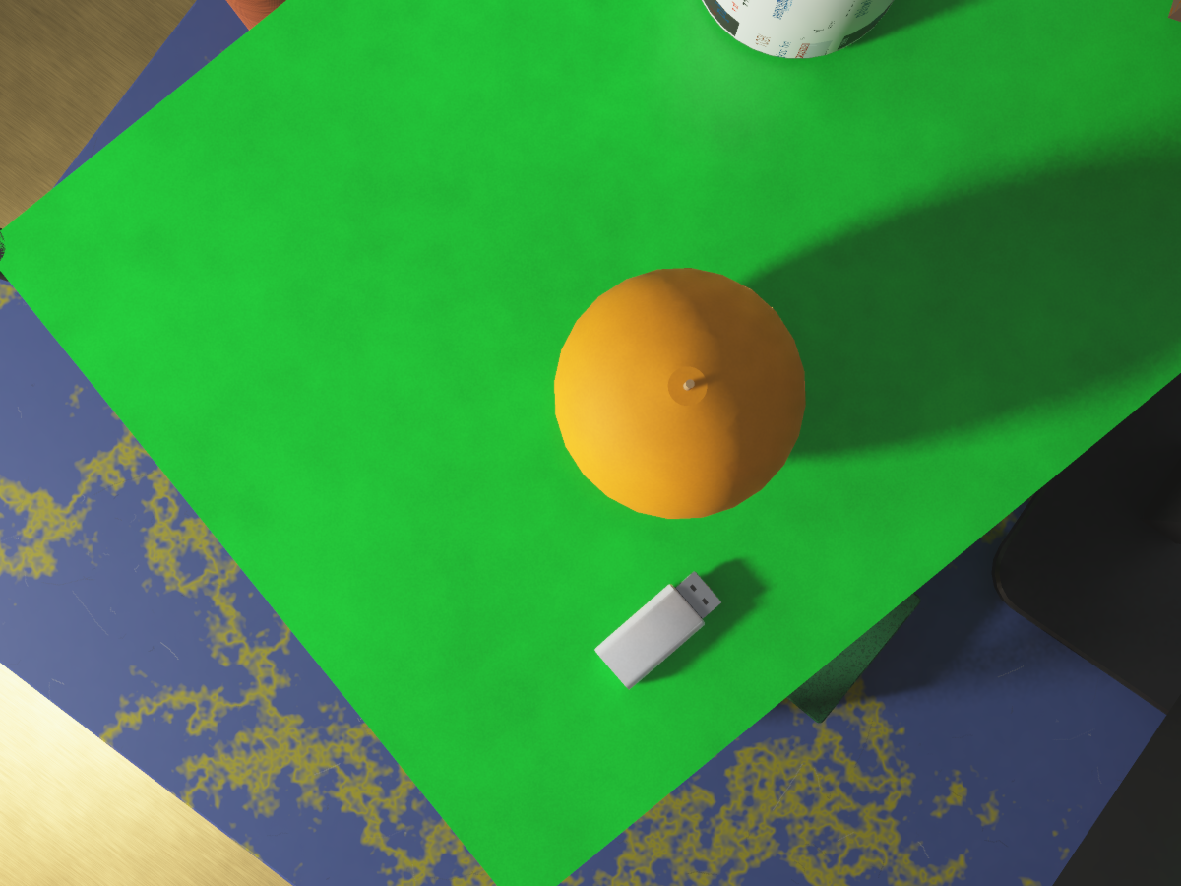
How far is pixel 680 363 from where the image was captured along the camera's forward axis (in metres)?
0.382

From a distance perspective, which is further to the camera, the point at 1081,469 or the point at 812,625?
the point at 1081,469

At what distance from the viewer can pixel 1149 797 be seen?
0.606 m

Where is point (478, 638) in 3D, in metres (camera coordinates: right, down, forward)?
(-0.039, 0.067, 0.453)

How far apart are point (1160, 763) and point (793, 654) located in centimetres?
26.8

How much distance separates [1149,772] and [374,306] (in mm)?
428

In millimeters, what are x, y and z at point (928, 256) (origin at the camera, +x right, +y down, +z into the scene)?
(118, -65, 457)

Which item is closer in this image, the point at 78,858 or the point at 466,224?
the point at 466,224

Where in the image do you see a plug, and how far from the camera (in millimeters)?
[657,629], 446 millimeters

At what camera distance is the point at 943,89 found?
45.8 cm

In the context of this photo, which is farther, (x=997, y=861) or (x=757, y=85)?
(x=997, y=861)

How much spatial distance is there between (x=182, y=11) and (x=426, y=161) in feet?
4.660

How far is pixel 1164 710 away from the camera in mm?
743

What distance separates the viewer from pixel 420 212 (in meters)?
0.457

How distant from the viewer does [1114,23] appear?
1.504ft

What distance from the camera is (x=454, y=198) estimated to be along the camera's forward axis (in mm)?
457

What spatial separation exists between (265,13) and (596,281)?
32.8 cm

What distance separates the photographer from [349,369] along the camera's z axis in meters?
0.456
